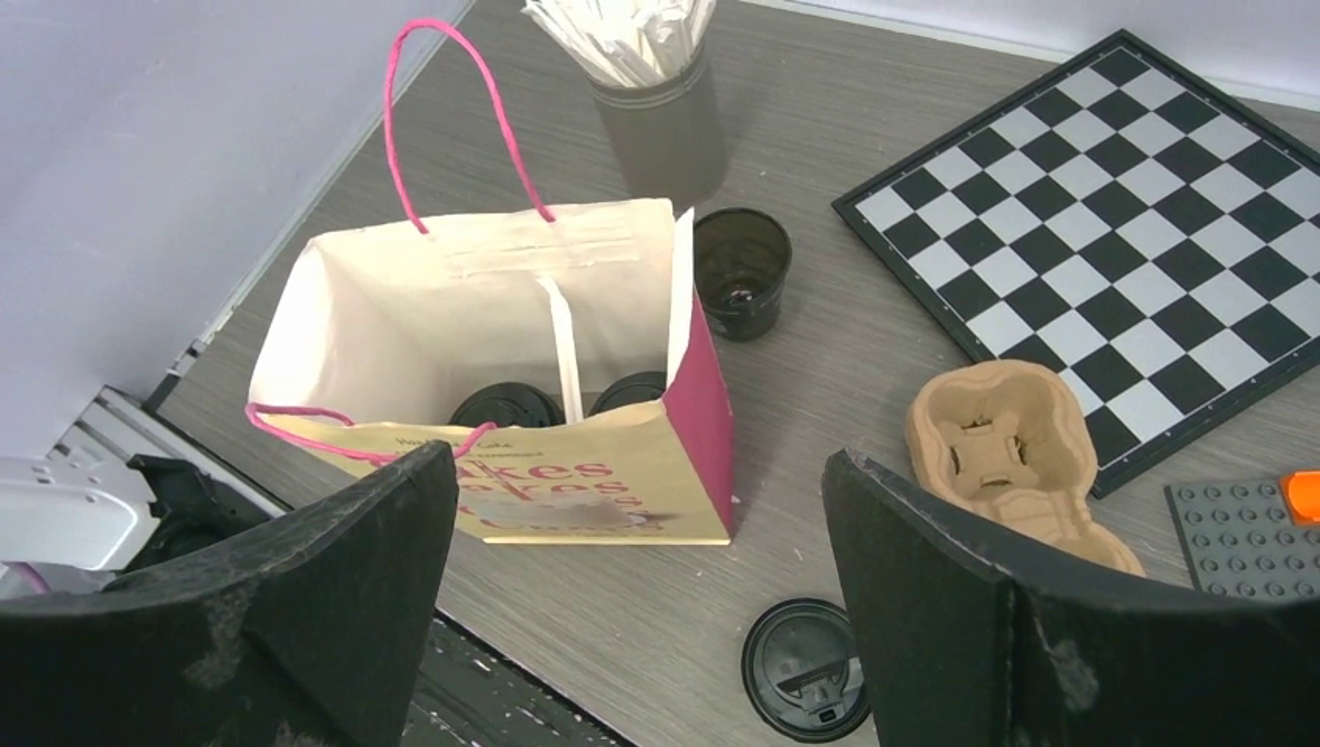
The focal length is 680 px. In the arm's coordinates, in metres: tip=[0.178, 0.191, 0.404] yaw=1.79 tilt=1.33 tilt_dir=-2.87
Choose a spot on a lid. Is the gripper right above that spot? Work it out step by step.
Lid: pixel (803, 683)
Spot straight below the gripper: (767, 632)
Gap right in the picture ≈ 0.022 m
Gap up in the picture ≈ -0.034 m
Picture right, in the arm's axes = (cos(yaw), sin(yaw)) = (cos(1.79), sin(1.79)) = (-0.217, 0.976)
Picture up, in the arm's axes = (-sin(yaw), cos(yaw)) = (-0.976, -0.217)
Move = gap right × picture right + gap up × picture up = 0.022 × (-0.217, 0.976) + (-0.034) × (-0.976, -0.217) = (0.028, 0.029) m
New position = tip + move = (0.178, 0.191) + (0.028, 0.029) = (0.206, 0.220) m
Length of the move = √(0.028² + 0.029²) = 0.040 m
Lined up (within 0.02 m)? 0.040 ≥ 0.02, so no
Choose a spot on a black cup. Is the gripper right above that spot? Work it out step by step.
Black cup: pixel (740, 237)
Spot straight below the gripper: (767, 632)
Gap right in the picture ≈ 0.008 m (as if seen from straight overhead; perspective puts the point's pixel left of the landing spot)
Gap up in the picture ≈ 0.297 m
Picture right, in the arm's axes = (cos(yaw), sin(yaw)) = (cos(1.79), sin(1.79)) = (-0.217, 0.976)
Picture up, in the arm's axes = (-sin(yaw), cos(yaw)) = (-0.976, -0.217)
Move = gap right × picture right + gap up × picture up = 0.008 × (-0.217, 0.976) + 0.297 × (-0.976, -0.217) = (-0.292, -0.057) m
New position = tip + move = (0.178, 0.191) + (-0.292, -0.057) = (-0.114, 0.134) m
Length of the move = √((-0.292)² + (-0.057)²) = 0.298 m
Lined up (within 0.02 m)? 0.298 ≥ 0.02, so no
